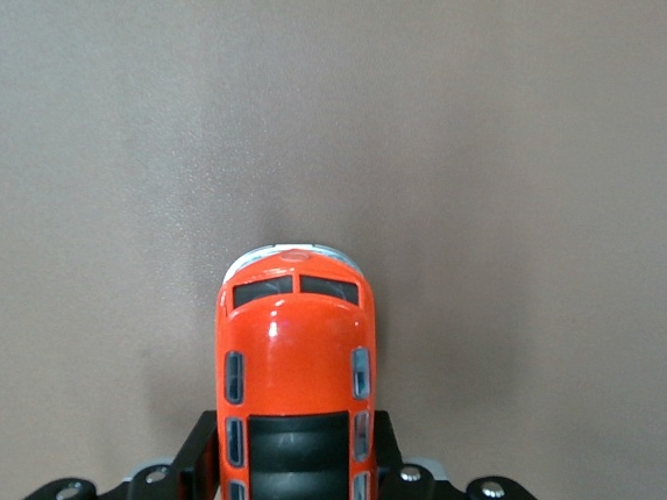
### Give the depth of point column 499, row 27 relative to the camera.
0.169 m

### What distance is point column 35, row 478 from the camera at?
0.162 m

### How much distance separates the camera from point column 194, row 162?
0.162 m

